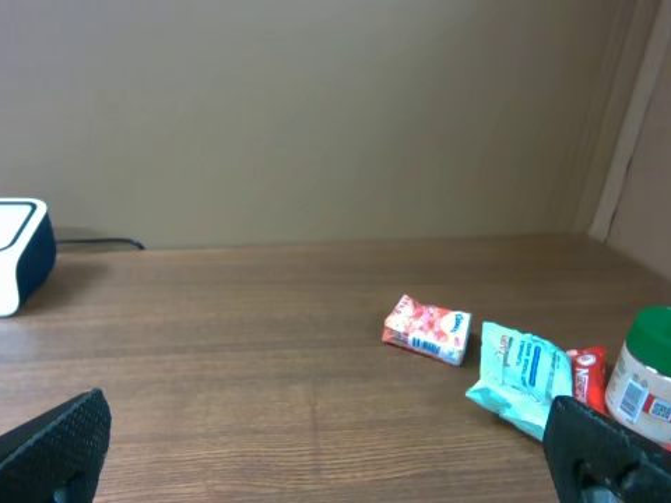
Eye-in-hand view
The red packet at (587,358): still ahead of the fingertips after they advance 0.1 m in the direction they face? yep
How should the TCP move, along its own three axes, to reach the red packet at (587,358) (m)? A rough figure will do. 0.23 to the right, 0.19 down and 0.26 forward
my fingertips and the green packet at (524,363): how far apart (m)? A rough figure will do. 0.34
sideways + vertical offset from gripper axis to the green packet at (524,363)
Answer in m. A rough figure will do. 0.16 to the right and 0.17 down
